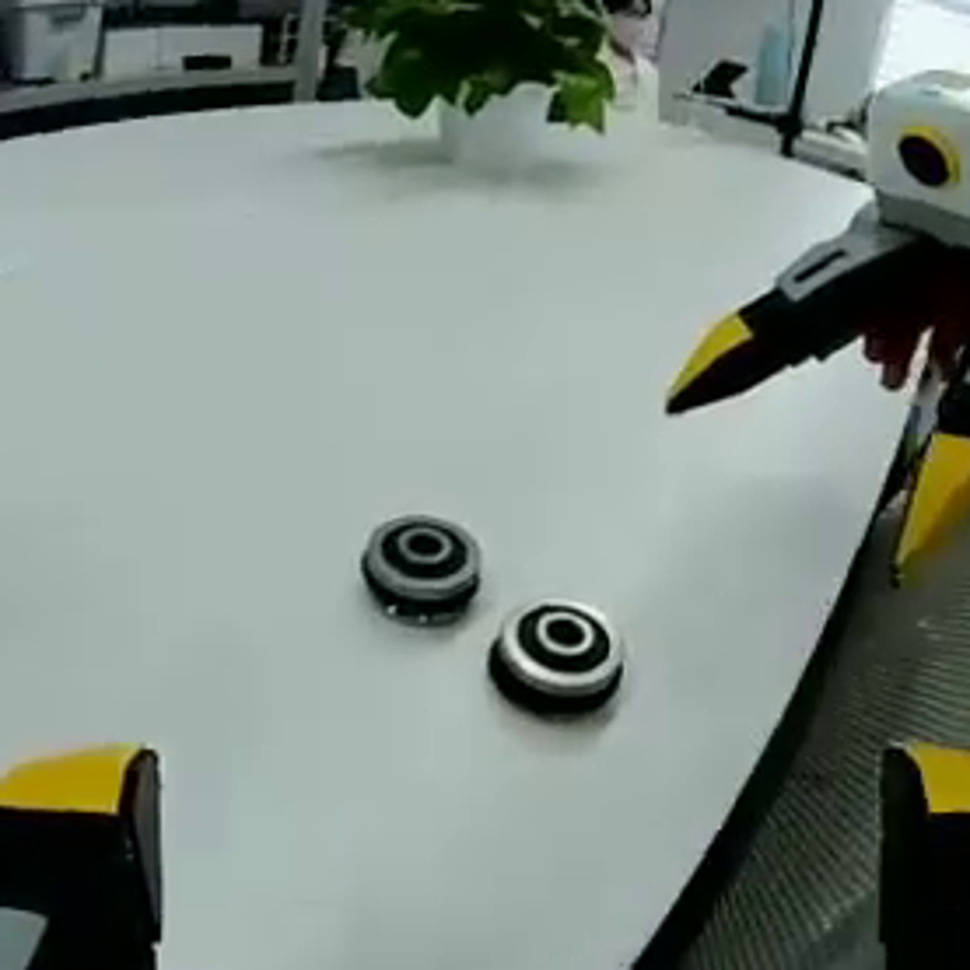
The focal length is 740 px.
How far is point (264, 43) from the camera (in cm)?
243.6
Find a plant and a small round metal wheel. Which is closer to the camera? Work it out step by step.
Plant: pixel (470, 29), depth ≈ 81.3 cm
Small round metal wheel: pixel (555, 653), depth ≈ 23.0 cm
Depths: 23.0 < 81.3
Answer: small round metal wheel
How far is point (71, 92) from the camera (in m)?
1.718
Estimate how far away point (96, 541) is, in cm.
24.8
